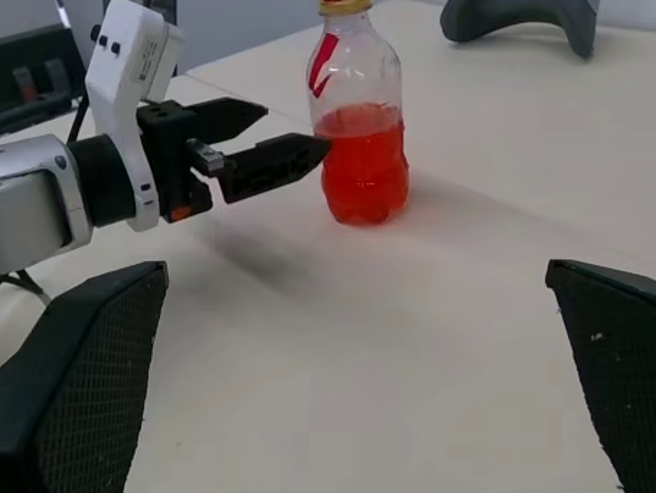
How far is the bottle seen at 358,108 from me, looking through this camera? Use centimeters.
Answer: ~34.7cm
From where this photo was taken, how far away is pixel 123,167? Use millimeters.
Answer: ~295mm
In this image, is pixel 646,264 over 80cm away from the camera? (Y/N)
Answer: N
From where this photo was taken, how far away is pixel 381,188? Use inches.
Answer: ~14.9in
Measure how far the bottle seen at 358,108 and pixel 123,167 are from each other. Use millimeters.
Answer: ~144mm
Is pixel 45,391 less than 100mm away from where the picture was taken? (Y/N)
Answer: Y
